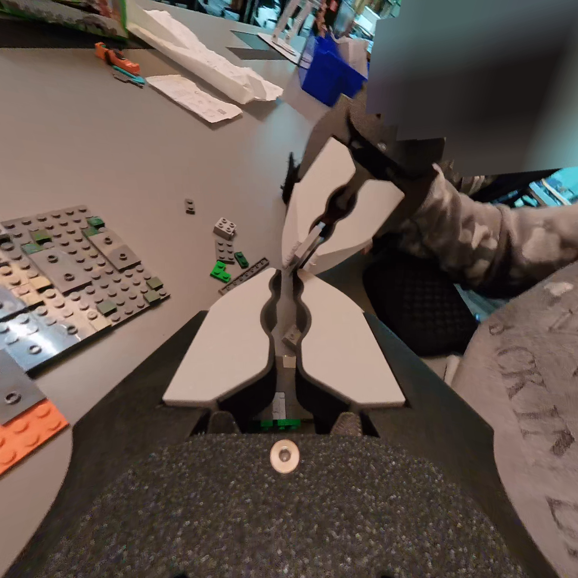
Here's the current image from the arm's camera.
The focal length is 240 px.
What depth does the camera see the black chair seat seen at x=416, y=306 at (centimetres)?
Approximately 28.3 centimetres.
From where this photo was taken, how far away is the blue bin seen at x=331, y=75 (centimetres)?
Approximately 66.8 centimetres.
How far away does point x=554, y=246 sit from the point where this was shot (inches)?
Approximately 11.0 inches.
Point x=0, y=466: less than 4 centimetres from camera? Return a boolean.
False
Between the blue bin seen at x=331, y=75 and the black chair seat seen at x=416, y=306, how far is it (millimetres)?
Approximately 722 millimetres.
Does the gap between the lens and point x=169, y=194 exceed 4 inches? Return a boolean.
True
